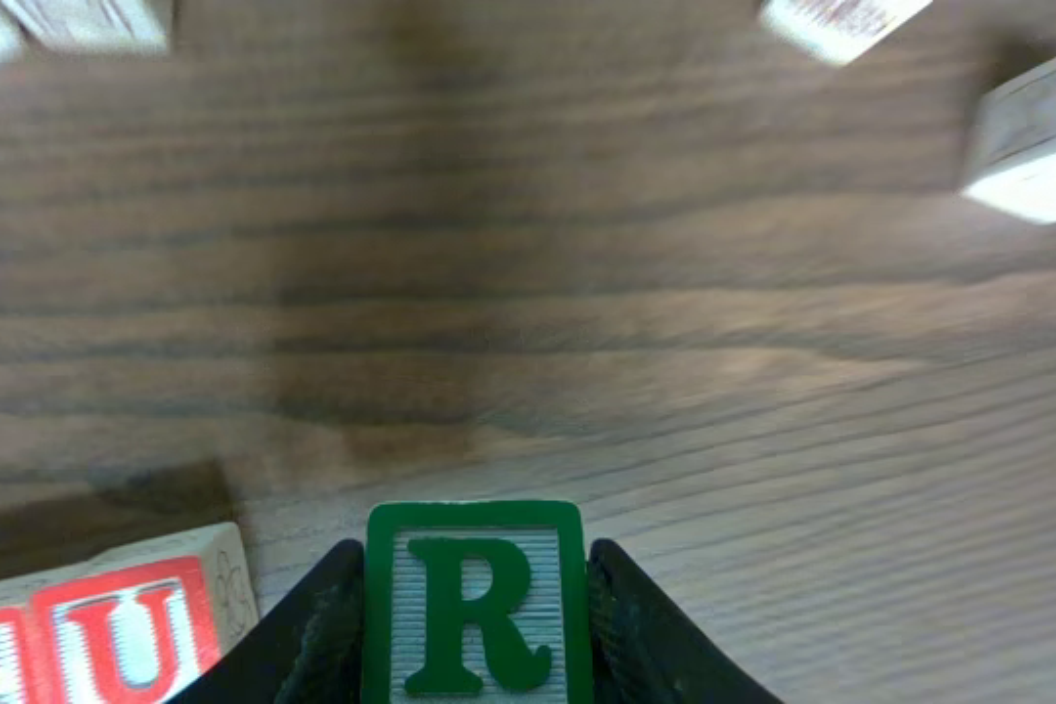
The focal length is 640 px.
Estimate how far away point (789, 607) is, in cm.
16.1
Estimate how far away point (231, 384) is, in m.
0.147
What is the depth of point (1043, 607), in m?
0.169
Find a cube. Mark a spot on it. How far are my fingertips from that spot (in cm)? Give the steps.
Where the fingertips would meet: at (462, 577), depth ≈ 9.5 cm
Cube: at (474, 568), depth ≈ 8.4 cm
Ahead = object depth - fingertip depth = 8.4 - 9.5 = -1.1 cm
Right of the fingertips ≈ 0.2 cm
Down from the fingertips ≈ -0.5 cm
Straight-line distance = sqrt(ahead^2 + right^2 + down^2) = sqrt((-1.1)^2 + 0.2^2 + (-0.5)^2) = 1.2 cm
